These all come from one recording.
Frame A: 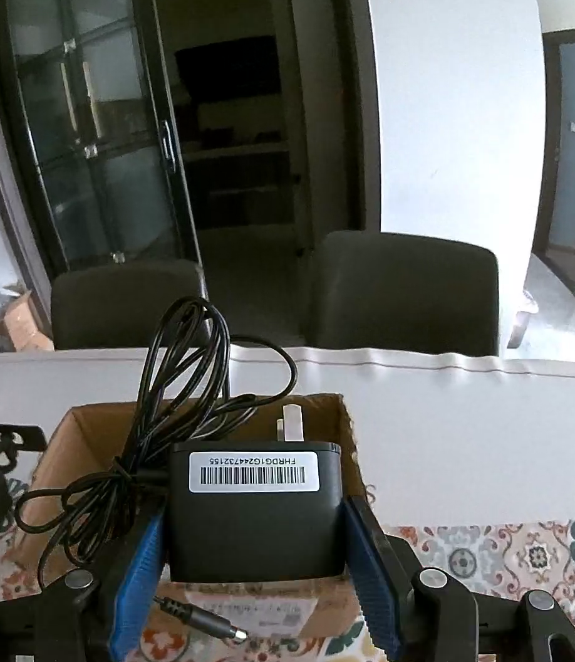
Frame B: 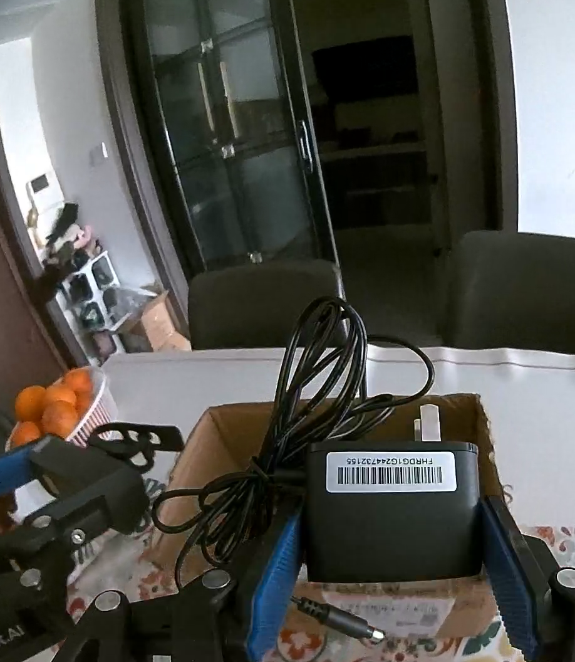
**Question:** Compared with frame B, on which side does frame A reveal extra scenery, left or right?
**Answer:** right

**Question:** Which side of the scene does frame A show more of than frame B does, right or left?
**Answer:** right

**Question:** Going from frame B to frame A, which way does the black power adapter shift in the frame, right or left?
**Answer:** left

